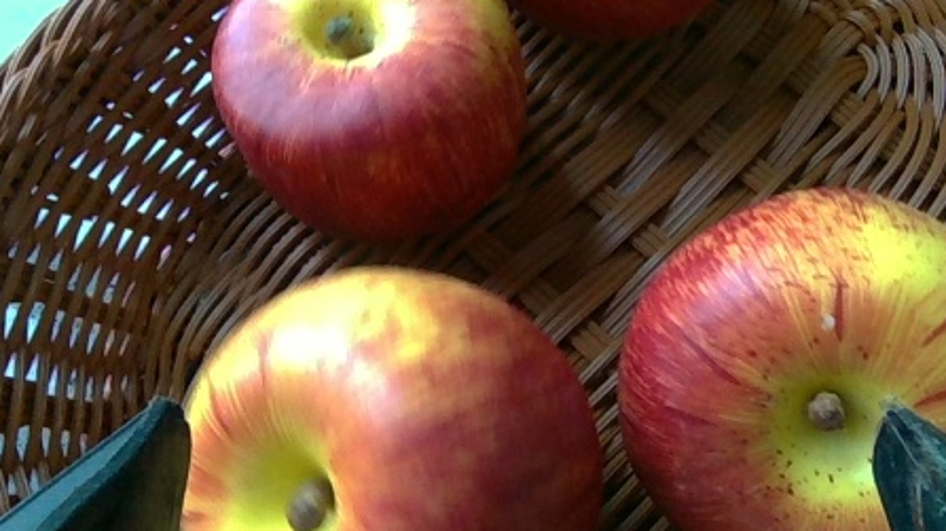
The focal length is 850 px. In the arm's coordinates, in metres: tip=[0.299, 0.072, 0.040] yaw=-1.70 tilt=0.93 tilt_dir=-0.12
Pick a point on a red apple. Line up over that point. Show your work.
Red apple: pixel (822, 305)
Where the gripper would land: (507, 459)
Offset right in the picture: about 0.052 m
Offset up in the picture: about 0.027 m
Picture right, in the arm's axes = (cos(yaw), sin(yaw)) = (cos(-1.70), sin(-1.70)) = (-0.129, -0.992)
Picture up, in the arm's axes = (-sin(yaw), cos(yaw)) = (0.992, -0.129)
Move = offset right * picture right + offset up * picture up = 0.052 * (-0.129, -0.992) + 0.027 * (0.992, -0.129) = (0.020, -0.055) m
New position = tip + move = (0.299, 0.072) + (0.020, -0.055) = (0.319, 0.017) m
Distance to move = sqrt(0.020^2 + (-0.055)^2) = 0.059 m
Lined up before moving (within 0.02 m)? 0.059 >= 0.02, so no
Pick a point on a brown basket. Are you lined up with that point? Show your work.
Brown basket: pixel (911, 41)
Where the gripper would land: (507, 459)
Offset right in the picture: about 0.120 m
Offset up in the picture: about 0.129 m
Picture right, in the arm's axes = (cos(yaw), sin(yaw)) = (cos(-1.70), sin(-1.70)) = (-0.129, -0.992)
Picture up, in the arm's axes = (-sin(yaw), cos(yaw)) = (0.992, -0.129)
Move = offset right * picture right + offset up * picture up = 0.120 * (-0.129, -0.992) + 0.129 * (0.992, -0.129) = (0.112, -0.136) m
New position = tip + move = (0.299, 0.072) + (0.112, -0.136) = (0.411, -0.064) m
Distance to move = sqrt(0.112^2 + (-0.136)^2) = 0.176 m
Lined up (within 0.02 m)? 0.176 >= 0.02, so no
